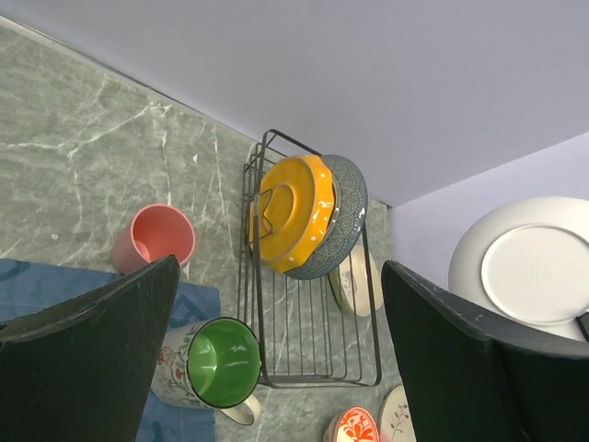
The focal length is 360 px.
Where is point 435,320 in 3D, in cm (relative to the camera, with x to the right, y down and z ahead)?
(3.6, 2.5, 9.2)

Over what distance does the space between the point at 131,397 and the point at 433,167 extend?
874 mm

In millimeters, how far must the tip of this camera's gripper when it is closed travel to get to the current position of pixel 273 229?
414

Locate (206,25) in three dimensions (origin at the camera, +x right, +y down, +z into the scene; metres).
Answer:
(-0.123, -0.280, 0.506)

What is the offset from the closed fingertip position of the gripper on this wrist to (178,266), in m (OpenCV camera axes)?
(-0.042, 0.000, 0.001)

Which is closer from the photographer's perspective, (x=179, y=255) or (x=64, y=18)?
(x=179, y=255)

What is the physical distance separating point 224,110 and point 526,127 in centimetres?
61.2

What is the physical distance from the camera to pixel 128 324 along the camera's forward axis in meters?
0.106

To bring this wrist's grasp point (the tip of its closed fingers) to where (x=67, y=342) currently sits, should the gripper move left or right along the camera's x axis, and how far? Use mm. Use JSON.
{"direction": "left", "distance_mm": 43}

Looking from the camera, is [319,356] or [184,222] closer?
[184,222]

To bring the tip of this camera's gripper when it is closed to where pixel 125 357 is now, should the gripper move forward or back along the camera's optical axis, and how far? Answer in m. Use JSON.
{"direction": "back", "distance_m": 0.045}

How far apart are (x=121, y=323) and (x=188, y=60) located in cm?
55.5

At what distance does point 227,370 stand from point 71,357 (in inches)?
17.16

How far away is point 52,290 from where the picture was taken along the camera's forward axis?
411 millimetres

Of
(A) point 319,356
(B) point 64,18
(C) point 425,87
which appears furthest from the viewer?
(A) point 319,356

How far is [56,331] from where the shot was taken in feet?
0.246

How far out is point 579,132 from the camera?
744 mm

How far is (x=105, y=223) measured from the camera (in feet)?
1.577

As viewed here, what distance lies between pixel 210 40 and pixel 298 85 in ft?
0.535

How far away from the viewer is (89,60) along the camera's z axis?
0.541 m

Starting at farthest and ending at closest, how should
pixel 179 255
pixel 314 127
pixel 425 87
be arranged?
pixel 314 127, pixel 425 87, pixel 179 255

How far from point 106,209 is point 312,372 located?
43.8 centimetres

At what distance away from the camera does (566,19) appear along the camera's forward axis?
51.1 cm

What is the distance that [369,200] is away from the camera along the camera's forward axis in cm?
98.6

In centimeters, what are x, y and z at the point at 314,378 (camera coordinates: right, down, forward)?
(3.7, 27.7, 63.9)

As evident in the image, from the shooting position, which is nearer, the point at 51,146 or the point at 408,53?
the point at 51,146

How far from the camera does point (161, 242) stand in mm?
478
